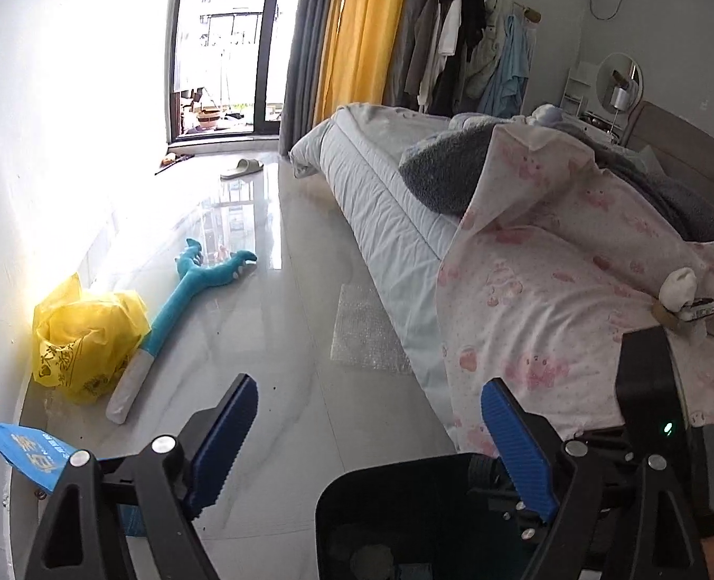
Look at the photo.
Operator: In this picture, how far from the camera is the surface at (471, 255) (millimetres)? Return JSON.
Robot: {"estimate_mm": 403}
Operator: which one is more distant the surface at (161, 333) or the surface at (168, 171)
Return JSON.
Robot: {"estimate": "surface at (168, 171)"}
Operator: Find the distance between the surface at (228, 191) and the camera. Measure in millimetres. Return JSON.
Robot: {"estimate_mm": 1354}
Operator: How far off is the surface at (627, 256) from whoever took this picture (millimetres)? Return JSON.
Robot: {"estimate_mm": 353}
Operator: I need to know if the surface at (309, 334) is closer than 630 mm to the camera. Return JSON.
Robot: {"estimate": false}
Operator: The surface at (491, 64) — depth (millimetres)? Return JSON.
Robot: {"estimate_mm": 1581}
Operator: How far does the surface at (168, 171) sit from the surface at (627, 256) (millimetres)? Return JSON.
Robot: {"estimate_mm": 1956}
